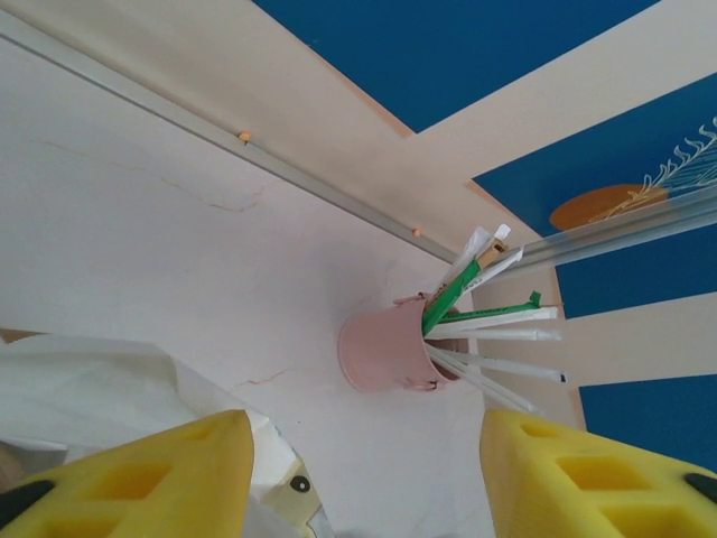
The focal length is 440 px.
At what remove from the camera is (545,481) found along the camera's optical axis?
0.063 m

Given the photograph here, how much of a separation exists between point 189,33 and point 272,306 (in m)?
0.257

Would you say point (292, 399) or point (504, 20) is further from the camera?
point (292, 399)

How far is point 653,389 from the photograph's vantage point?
2.086 ft

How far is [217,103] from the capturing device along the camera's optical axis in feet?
1.475

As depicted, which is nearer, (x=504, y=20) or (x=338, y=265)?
(x=504, y=20)

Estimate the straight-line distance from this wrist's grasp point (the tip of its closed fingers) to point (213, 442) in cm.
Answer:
3.2

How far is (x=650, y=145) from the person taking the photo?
530 millimetres

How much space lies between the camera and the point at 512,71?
1.388 ft

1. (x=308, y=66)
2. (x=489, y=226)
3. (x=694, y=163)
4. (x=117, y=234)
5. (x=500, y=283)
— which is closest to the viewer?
(x=117, y=234)

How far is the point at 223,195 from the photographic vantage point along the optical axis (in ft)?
1.438

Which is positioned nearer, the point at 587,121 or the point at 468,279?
the point at 468,279

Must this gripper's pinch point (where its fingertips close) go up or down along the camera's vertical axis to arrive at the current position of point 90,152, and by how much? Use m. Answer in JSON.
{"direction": "up", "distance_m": 0.127}

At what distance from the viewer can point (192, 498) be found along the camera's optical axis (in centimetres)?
6.3

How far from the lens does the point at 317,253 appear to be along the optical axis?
0.517m

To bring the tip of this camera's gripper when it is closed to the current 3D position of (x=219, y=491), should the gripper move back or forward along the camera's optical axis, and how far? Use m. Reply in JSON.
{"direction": "back", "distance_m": 0.020}

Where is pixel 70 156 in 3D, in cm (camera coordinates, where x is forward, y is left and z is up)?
(33.8, 22.4, 8.7)

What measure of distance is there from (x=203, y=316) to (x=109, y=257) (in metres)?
0.090

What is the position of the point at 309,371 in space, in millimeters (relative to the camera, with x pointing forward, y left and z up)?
(460, 52, -108)

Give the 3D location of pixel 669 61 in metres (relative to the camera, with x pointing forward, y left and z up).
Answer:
(0.416, -0.296, 0.198)

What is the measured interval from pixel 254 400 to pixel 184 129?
10.63 inches

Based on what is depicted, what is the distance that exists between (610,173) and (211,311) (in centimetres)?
53.1

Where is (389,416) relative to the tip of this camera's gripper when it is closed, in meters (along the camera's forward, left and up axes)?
(0.441, -0.035, -0.145)

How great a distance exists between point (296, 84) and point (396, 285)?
0.300 m

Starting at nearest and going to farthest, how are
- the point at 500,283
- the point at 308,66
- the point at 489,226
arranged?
1. the point at 308,66
2. the point at 489,226
3. the point at 500,283

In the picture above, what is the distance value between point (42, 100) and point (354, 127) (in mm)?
287

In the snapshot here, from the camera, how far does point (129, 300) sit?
0.343m
